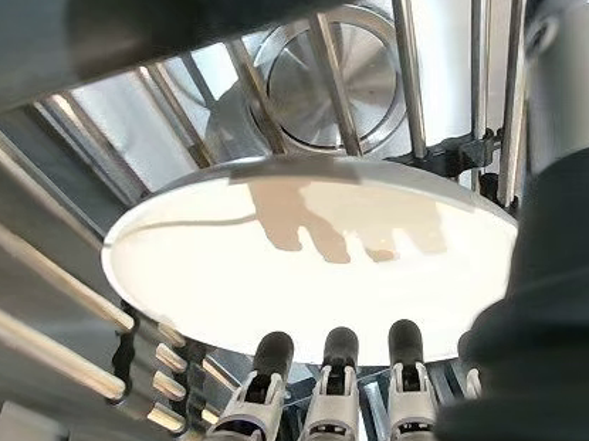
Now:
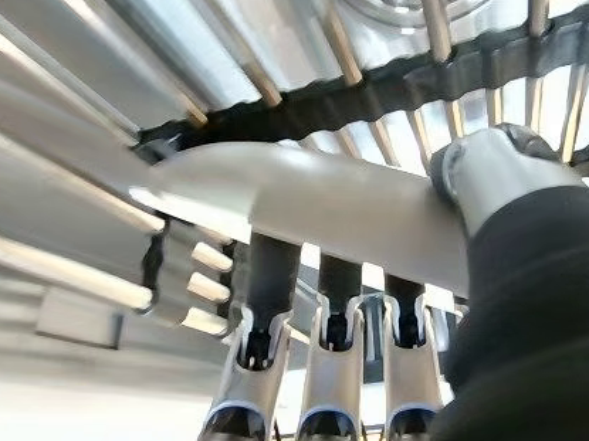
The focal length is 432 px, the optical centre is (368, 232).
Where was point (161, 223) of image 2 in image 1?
[130, 321]
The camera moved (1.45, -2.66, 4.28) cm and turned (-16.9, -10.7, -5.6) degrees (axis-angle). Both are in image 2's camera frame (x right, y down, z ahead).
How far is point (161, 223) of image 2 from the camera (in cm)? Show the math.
In image 1: (130, 321)
Lens distortion: small
With the camera's turn undone = (130, 321) rotated by (16.9, 10.7, 5.6) degrees = (227, 172)
Shift in x = 227 − 161 = 66 px
Pixels from centre = 227 − 368 = -141 px
Depth = (focal length × move right − pixels from centre × move ahead) ÷ shift = (432 × 1.45 − (-141) × 4.28) ÷ 66 = (626.4 − (-603.48)) ÷ 66 = 1229.88 ÷ 66 = 18.6 cm
